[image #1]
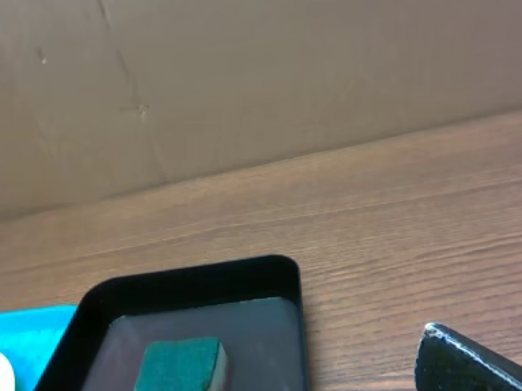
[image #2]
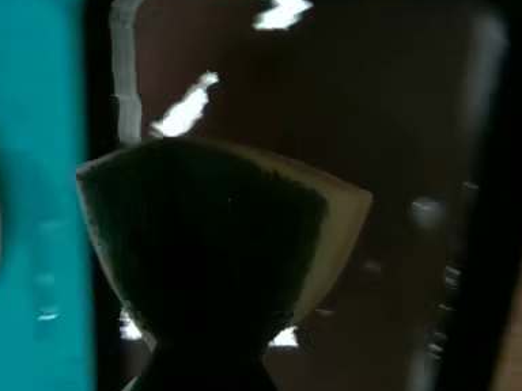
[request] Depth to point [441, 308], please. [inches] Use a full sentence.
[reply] Measured from the camera, point [441, 308] is 9.6 inches away.
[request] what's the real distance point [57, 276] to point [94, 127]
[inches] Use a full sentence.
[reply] The distance of point [57, 276] from point [94, 127] is about 3.8 inches.
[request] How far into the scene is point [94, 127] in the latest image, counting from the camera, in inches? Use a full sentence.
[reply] Along the camera's viewing axis, point [94, 127] in the latest image is 7.4 inches out.
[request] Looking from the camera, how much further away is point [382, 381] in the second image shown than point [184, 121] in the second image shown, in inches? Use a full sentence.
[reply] The depth of point [382, 381] in the second image shown exceeds that of point [184, 121] in the second image shown by 1.8 inches.
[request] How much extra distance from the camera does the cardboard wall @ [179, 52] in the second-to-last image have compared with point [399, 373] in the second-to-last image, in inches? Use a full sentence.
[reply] The cardboard wall @ [179, 52] in the second-to-last image is farther from the camera than point [399, 373] in the second-to-last image by 10.0 inches.
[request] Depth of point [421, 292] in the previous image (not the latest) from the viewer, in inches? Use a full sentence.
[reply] The estimated depth of point [421, 292] in the previous image (not the latest) from the camera is 14.0 inches.
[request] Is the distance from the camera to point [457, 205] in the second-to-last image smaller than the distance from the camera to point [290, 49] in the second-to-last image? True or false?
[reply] true
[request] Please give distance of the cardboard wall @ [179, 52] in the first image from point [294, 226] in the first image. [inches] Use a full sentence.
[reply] The cardboard wall @ [179, 52] in the first image and point [294, 226] in the first image are 10.5 inches apart.
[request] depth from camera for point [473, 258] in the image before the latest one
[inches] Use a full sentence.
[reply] The estimated depth of point [473, 258] in the image before the latest one from the camera is 14.9 inches.
